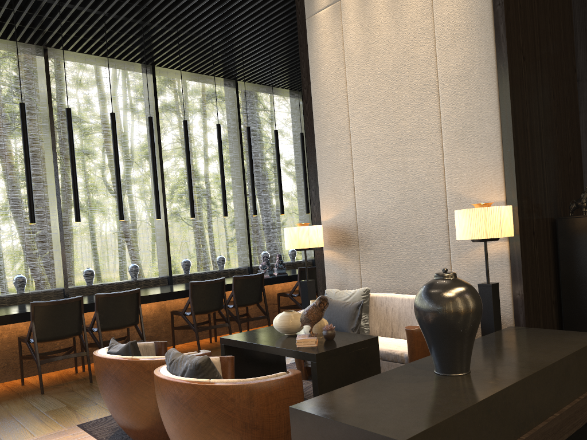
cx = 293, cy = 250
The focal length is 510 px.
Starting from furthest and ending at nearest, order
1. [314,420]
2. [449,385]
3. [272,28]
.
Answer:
1. [272,28]
2. [449,385]
3. [314,420]

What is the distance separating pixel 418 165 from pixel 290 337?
5.90 feet

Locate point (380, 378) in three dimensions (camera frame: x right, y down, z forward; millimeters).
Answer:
(412, 605, 2390)

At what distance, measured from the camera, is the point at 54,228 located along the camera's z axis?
662 centimetres

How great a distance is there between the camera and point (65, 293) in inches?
261

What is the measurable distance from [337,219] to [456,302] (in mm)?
2746

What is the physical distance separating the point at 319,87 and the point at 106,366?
333cm

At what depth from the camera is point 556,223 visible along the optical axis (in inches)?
157

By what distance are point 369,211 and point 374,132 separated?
0.70m

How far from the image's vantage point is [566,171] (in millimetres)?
4153

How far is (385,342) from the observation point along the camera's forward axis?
3.92 m

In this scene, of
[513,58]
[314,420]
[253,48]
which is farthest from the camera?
[253,48]

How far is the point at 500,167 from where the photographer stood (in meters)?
3.67

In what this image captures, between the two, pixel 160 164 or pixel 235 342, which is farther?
pixel 160 164

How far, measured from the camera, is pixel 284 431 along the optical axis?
2.38 meters

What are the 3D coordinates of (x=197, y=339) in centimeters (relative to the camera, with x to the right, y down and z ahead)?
(-106, 98, 559)

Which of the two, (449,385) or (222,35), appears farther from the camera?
(222,35)

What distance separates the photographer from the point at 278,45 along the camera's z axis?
23.4ft

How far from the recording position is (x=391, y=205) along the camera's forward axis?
14.5ft

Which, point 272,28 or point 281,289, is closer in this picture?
point 272,28

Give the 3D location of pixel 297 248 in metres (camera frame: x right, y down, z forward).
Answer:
(0.03, -0.02, 4.76)

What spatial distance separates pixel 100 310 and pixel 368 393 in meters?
3.58

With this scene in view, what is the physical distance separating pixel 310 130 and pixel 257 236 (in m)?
19.9
